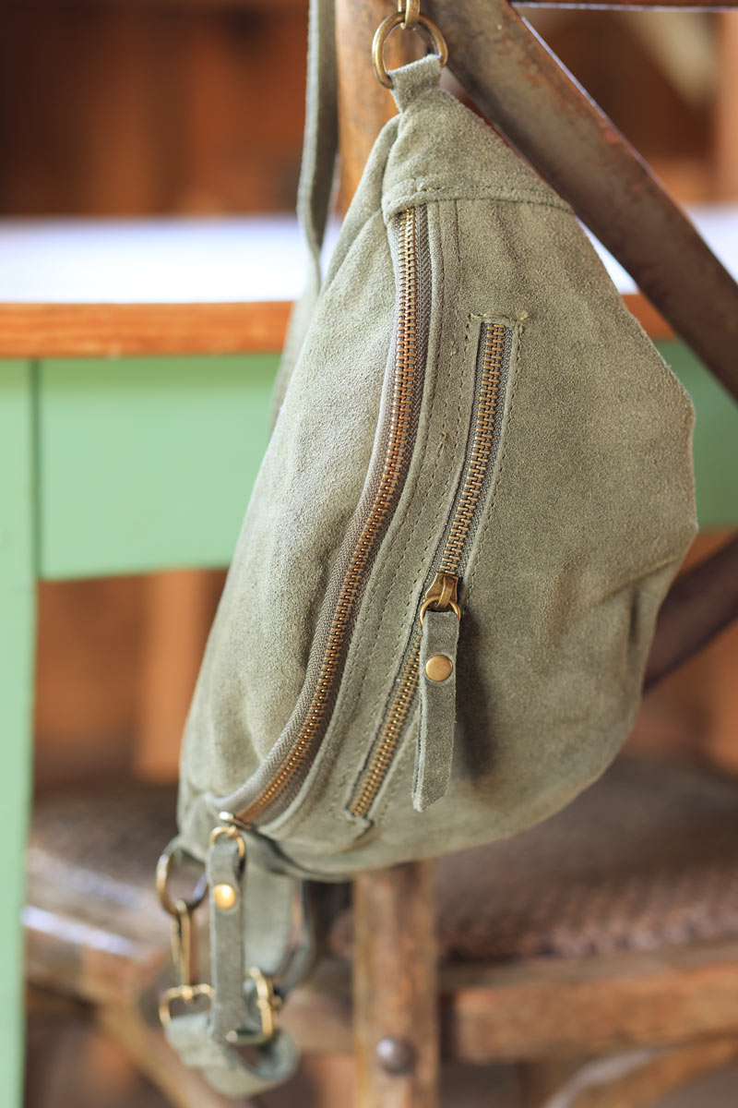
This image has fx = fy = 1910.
Query: Need to know how long the second brass zipper near column 444, row 563 is before moving on. Use inches. Format: JSON
Result: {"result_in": 7.1}
Query: Checking: how far is the brass d-ring near column 387, row 32 from the second brass zipper near column 444, row 563? Use inches. Format: JSON
Result: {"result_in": 7.6}
Query: Hey, how wide's the brass d-ring near column 387, row 32? Use inches. Format: JSON
Result: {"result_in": 1.0}
